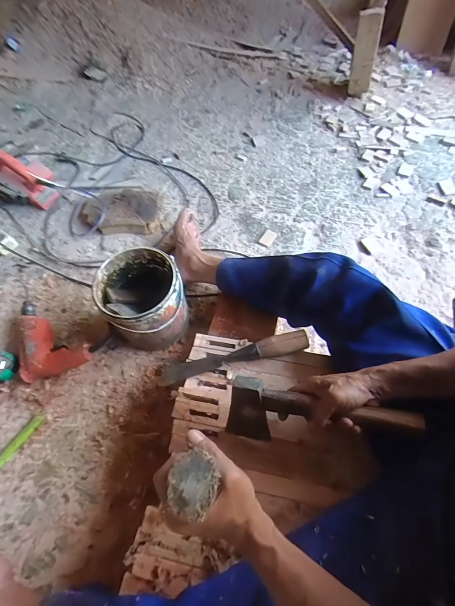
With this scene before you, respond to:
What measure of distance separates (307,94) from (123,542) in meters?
1.61

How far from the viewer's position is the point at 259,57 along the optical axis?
1419mm

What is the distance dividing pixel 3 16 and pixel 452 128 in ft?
6.49

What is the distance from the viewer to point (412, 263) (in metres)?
0.87

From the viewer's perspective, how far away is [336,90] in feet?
4.16

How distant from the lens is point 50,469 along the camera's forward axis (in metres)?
0.65

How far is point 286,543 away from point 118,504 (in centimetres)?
43.1

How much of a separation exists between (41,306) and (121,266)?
0.30 meters

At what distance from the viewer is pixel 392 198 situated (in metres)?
1.00

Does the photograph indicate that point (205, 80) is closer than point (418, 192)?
No

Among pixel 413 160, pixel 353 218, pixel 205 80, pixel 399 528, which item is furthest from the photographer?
pixel 205 80

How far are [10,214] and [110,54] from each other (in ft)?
2.94

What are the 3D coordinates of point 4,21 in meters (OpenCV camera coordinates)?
(-1.017, -1.283, 1.412)

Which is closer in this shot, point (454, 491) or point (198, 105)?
point (454, 491)

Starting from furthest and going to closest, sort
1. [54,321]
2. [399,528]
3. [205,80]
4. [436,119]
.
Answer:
[205,80] → [436,119] → [54,321] → [399,528]

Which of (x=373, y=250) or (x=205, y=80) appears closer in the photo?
(x=373, y=250)

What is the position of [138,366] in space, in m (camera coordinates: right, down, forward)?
(-0.218, 0.157, 0.759)

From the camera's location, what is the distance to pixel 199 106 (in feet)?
4.25

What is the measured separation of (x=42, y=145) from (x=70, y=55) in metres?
0.53

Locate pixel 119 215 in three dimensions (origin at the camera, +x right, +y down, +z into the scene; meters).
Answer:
(-0.337, -0.272, 0.966)

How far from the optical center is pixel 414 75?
1.35m

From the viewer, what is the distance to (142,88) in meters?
1.34

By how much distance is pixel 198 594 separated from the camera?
412 mm
